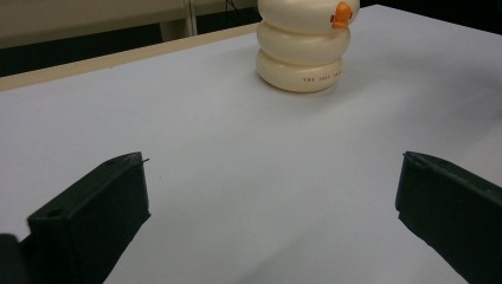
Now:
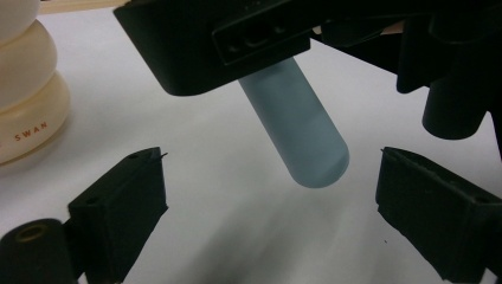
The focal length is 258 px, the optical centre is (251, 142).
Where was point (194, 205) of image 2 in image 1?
[427, 122]
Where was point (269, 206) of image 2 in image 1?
[480, 131]
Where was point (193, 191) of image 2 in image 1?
[423, 116]
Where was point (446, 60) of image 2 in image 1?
on the gripper
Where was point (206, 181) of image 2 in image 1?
[430, 113]
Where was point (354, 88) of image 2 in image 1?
out of view
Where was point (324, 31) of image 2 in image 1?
on the gripper
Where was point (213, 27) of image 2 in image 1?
moved
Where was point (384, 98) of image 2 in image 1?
out of view
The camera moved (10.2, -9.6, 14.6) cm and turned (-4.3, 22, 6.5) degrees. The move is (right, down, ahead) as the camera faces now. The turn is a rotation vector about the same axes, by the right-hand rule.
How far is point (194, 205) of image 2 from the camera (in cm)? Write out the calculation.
In image 1: (427, 122)
Lens distortion: small
Corrected for the turn = (427, 122) rotated by (4.3, -22, -6.5) degrees = (305, 95)
Parallax in x = 305 - 194 = 111 px
Pixels from centre = 305 - 251 = 54 px
Depth = (focal length * move right - pixels from centre * move ahead) / parallax = (258 * 10.2 - 54 * 14.6) / 111 = (2631.6 - 788.4) / 111 = 1843.2 / 111 = 16.6 cm
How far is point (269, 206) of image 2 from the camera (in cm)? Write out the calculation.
In image 1: (480, 131)
Lens distortion: small
Corrected for the turn = (480, 131) rotated by (4.3, -22, -6.5) degrees = (341, 100)
Parallax in y = 100 - 206 = -106 px
Pixels from centre = 100 - 142 = -42 px
Depth = (focal length * move down - pixels from centre * move ahead) / parallax = (258 * (-9.6) - (-42) * 14.6) / (-106) = (-2476.8 - (-613.2)) / (-106) = -1863.6 / (-106) = 17.6 cm
